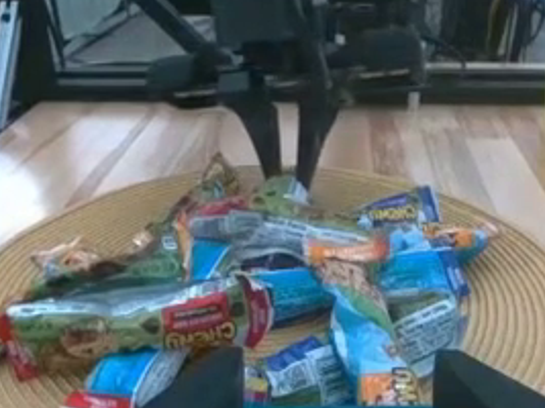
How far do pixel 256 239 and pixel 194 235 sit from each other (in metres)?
0.036

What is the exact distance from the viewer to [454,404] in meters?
0.092

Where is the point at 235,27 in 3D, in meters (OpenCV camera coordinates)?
(-0.022, -0.106, 0.409)

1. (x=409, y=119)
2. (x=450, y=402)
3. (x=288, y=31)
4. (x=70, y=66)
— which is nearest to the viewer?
(x=450, y=402)

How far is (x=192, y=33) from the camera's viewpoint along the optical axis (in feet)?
2.568

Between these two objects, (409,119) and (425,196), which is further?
(409,119)

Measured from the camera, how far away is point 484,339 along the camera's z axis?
34.1cm

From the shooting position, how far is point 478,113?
2.314 ft

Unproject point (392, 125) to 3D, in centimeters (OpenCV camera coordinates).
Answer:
(12.1, -7.8, 67.4)

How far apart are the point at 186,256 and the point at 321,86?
0.484ft

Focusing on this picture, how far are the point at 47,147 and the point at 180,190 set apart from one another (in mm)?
177

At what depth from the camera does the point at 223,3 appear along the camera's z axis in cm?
40.4

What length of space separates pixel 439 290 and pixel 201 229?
0.135 m

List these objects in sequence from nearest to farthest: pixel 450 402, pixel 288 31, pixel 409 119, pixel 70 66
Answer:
pixel 450 402, pixel 288 31, pixel 409 119, pixel 70 66

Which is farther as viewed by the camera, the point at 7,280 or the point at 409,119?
the point at 409,119

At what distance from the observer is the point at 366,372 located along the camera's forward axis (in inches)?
10.57

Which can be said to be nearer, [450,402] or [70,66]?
[450,402]

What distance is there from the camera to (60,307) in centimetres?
31.7

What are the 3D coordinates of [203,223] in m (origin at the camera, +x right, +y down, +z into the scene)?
(-0.039, 0.012, 0.376)

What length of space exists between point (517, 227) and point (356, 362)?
0.232 metres

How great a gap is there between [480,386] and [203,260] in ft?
0.909

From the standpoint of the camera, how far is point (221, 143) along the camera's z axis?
0.632m

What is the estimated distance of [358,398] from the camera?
26.4 centimetres
